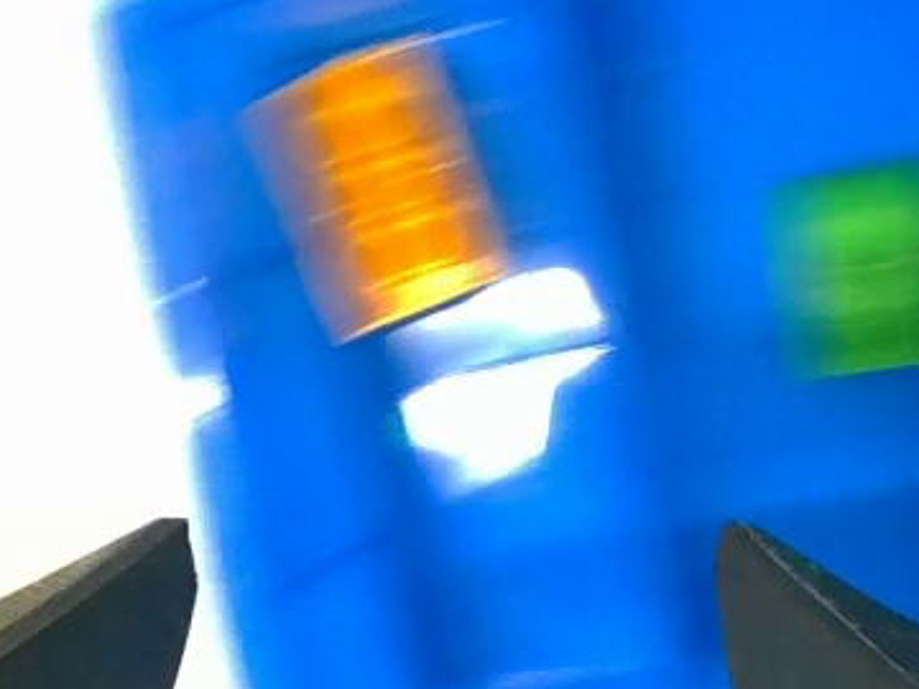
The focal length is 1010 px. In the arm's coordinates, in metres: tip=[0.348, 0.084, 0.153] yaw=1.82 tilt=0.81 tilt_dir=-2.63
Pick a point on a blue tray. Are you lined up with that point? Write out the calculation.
Blue tray: at (690, 16)
Going straight down, the gripper lands at: (592, 447)
Gap right in the image ≈ 0.024 m
Gap up in the image ≈ 0.110 m
Image right, in the arm's axes = (cos(yaw), sin(yaw)) = (cos(1.82), sin(1.82)) = (-0.247, 0.969)
Image up, in the arm's axes = (-sin(yaw), cos(yaw)) = (-0.969, -0.247)
Move = gap right · image right + gap up · image up = 0.024 · (-0.247, 0.969) + 0.110 · (-0.969, -0.247) = (-0.113, -0.004) m
Goal = tip + move = (0.348, 0.084) + (-0.113, -0.004) = (0.235, 0.080) m
Distance to move = √((-0.113)² + (-0.004)²) = 0.113 m
Lined up (within 0.02 m)? 0.113 ≥ 0.02, so no
